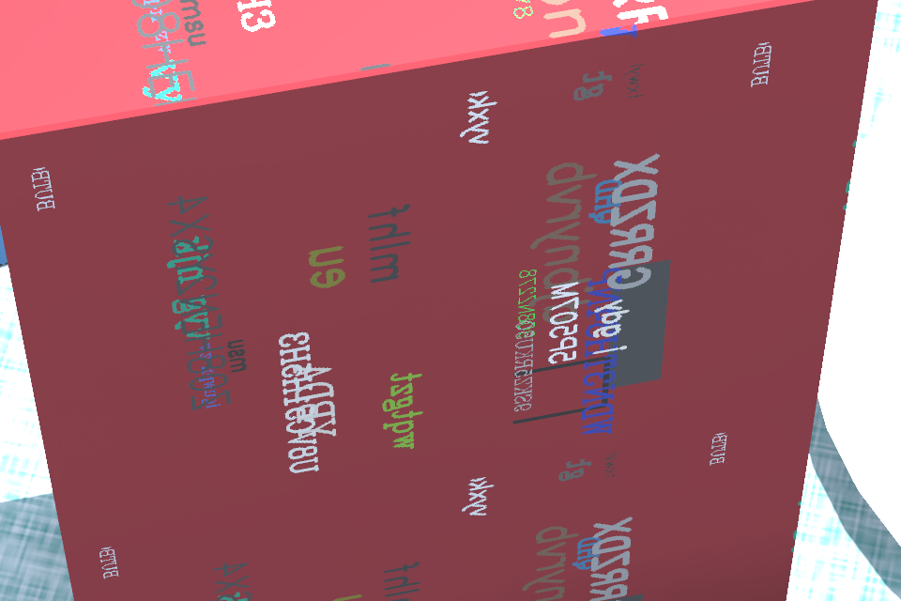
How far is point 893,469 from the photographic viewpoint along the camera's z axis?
752 mm

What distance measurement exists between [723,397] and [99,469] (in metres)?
0.124

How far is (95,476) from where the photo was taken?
645mm

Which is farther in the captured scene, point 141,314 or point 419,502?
point 419,502

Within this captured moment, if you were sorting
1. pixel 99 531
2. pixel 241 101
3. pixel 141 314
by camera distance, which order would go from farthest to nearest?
pixel 99 531 > pixel 141 314 > pixel 241 101

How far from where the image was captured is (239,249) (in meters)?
0.595

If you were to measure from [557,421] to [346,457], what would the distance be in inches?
1.66

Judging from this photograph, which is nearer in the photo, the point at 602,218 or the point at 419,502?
the point at 602,218

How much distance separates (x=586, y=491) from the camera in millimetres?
689

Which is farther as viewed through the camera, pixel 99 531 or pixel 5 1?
pixel 99 531

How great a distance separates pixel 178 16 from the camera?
57.0 centimetres

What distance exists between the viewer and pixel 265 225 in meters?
0.591

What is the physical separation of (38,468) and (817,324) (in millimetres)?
203

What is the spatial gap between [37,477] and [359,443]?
13.7cm

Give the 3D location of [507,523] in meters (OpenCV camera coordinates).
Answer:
(0.012, 0.045, 0.693)

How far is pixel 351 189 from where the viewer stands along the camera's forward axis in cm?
58.8

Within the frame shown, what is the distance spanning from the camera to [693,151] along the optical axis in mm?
600

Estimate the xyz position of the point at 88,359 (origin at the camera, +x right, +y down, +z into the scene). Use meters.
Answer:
(-0.065, 0.011, 0.613)

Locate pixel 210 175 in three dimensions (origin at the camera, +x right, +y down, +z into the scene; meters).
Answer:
(-0.041, -0.021, 0.576)

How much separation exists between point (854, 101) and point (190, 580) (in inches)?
6.94

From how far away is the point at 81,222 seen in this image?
57.9 cm

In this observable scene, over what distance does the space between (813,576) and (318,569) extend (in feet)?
0.406

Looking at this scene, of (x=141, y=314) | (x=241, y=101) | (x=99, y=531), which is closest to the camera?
(x=241, y=101)
